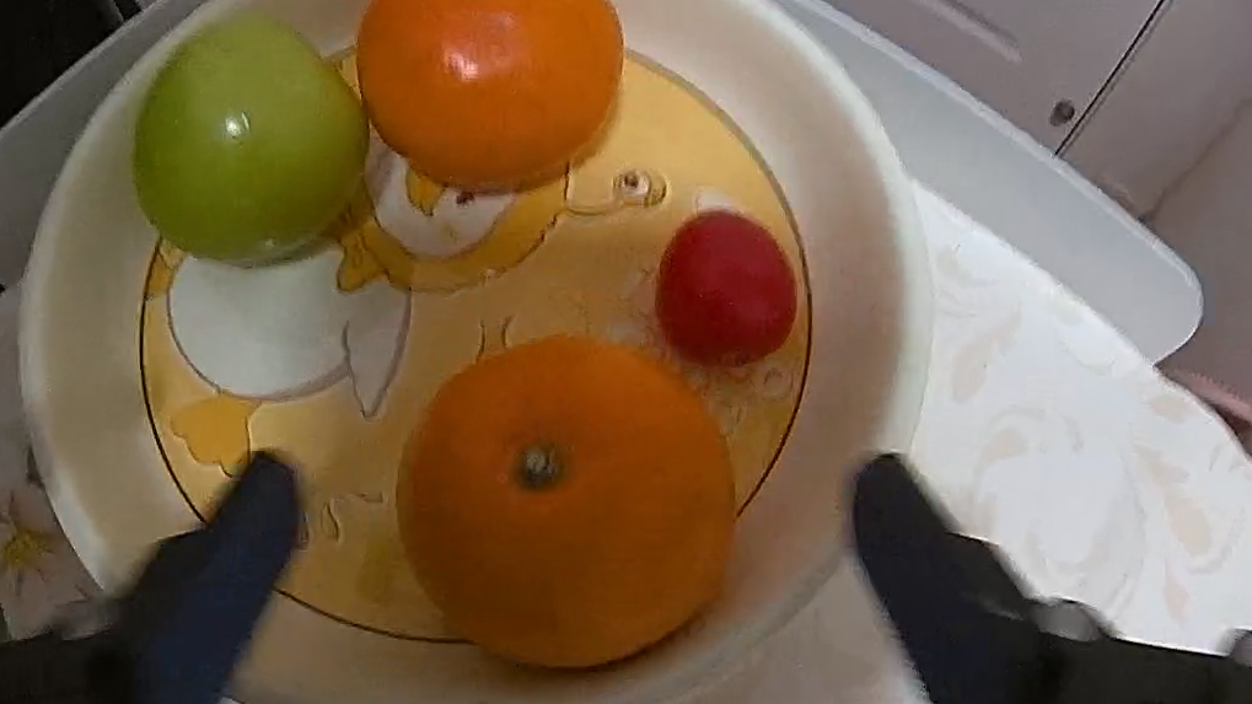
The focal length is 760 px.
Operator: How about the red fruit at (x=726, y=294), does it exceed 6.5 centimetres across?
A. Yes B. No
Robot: B
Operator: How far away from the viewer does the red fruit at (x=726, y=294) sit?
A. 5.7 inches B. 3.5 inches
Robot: A
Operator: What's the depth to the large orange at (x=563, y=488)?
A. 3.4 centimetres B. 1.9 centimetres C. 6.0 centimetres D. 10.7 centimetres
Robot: D
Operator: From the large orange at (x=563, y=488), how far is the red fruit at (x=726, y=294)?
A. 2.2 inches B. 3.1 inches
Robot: A
